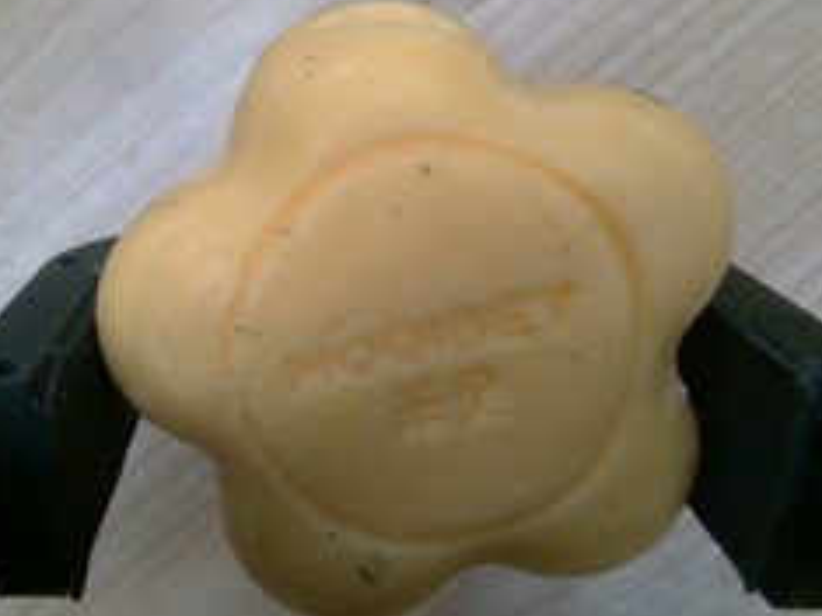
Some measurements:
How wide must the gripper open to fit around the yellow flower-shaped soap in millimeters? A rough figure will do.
roughly 59 mm
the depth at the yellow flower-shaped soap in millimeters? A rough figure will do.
roughly 63 mm
